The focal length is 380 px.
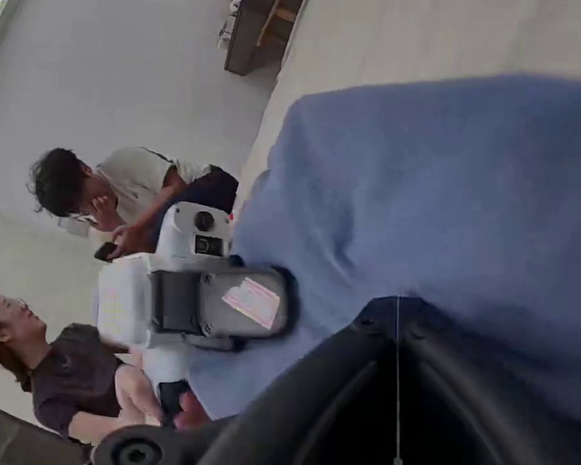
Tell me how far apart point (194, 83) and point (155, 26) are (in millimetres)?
451

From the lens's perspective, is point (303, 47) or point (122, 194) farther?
point (122, 194)

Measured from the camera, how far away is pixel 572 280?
0.086m

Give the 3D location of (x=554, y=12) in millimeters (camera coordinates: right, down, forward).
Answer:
(108, -90, 110)

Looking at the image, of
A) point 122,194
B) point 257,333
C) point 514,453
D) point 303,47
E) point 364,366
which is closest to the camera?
point 514,453

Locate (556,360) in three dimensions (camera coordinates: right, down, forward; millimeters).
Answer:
(72, 42, 88)

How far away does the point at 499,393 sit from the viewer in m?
0.063

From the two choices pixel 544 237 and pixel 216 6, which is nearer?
pixel 544 237

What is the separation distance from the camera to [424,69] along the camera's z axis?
8.52 inches

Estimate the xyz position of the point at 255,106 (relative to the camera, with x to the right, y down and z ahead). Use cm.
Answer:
(-24.4, -77.1, 229.2)

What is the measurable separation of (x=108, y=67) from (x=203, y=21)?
2.170ft

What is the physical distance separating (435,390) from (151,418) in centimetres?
27.0

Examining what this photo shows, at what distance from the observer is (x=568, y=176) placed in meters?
0.089

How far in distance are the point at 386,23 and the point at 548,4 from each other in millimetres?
221

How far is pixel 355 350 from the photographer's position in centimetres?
8.6

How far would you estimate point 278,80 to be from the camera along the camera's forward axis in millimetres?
1042

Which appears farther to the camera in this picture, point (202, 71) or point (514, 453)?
point (202, 71)

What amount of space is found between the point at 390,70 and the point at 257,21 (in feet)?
4.692

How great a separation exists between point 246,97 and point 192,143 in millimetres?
443

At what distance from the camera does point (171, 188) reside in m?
1.352

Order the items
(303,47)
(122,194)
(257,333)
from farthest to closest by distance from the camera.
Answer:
1. (122,194)
2. (303,47)
3. (257,333)

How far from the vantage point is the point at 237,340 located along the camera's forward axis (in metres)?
0.209

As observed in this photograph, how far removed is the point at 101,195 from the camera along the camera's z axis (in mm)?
1430
